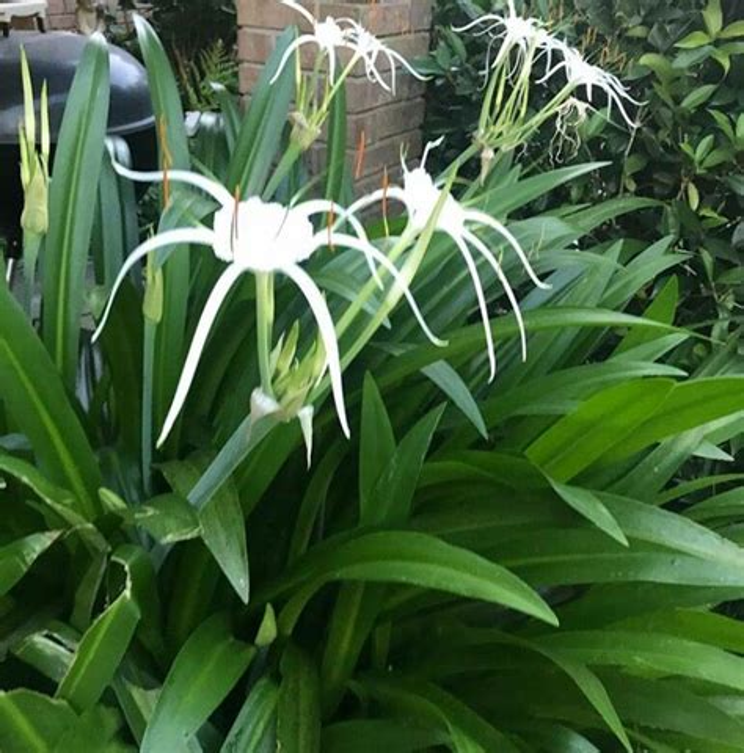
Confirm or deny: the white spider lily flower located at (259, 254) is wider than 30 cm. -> nope
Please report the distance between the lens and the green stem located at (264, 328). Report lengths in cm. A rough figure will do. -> 83 cm
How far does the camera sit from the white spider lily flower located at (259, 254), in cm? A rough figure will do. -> 81 cm
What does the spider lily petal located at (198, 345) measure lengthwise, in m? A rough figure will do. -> 0.10 m
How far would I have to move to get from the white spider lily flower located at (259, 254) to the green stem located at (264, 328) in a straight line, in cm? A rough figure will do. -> 5 cm
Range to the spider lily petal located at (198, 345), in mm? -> 783 mm
